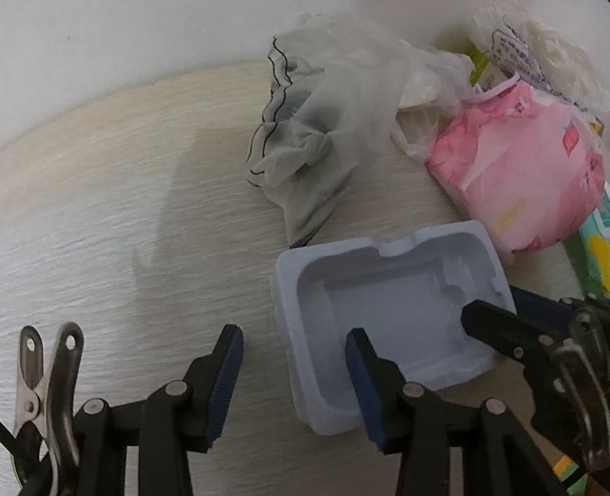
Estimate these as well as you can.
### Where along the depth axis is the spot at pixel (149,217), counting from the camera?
That's 15.2 centimeters.

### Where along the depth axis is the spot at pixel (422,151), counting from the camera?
That's 19.0 centimeters.

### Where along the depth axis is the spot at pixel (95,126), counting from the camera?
That's 18.4 centimeters.

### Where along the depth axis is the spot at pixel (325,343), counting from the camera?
That's 12.4 centimeters.

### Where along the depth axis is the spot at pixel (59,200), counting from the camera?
That's 15.2 centimeters.

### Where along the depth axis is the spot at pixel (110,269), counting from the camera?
That's 13.6 centimeters.

